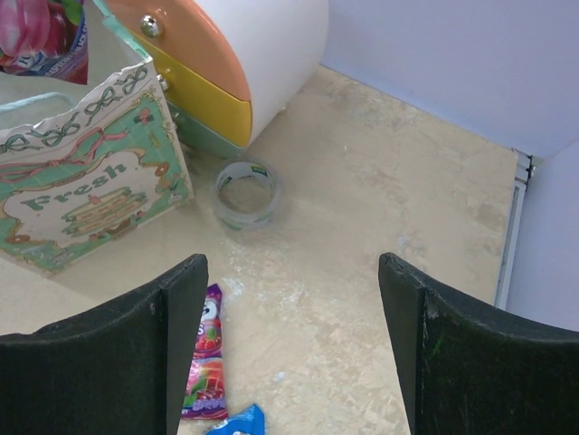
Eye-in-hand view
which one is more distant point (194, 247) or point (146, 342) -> point (194, 247)
